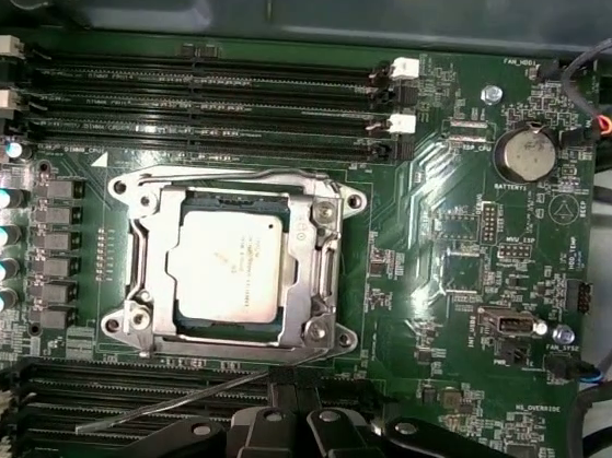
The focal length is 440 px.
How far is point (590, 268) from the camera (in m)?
0.187
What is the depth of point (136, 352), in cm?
17.5
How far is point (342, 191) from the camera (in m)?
0.172
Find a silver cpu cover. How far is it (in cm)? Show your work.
Pixel: (235, 247)
Opposite edges: (129, 258), (337, 268)
Apparent size = √((337 - 129)² + (268 - 258)²) = 208 px
Actual size ≈ 8.1 cm
Distance = focal length × actual size / apparent size = 440 × 8.1 / 208 = 17.1 cm
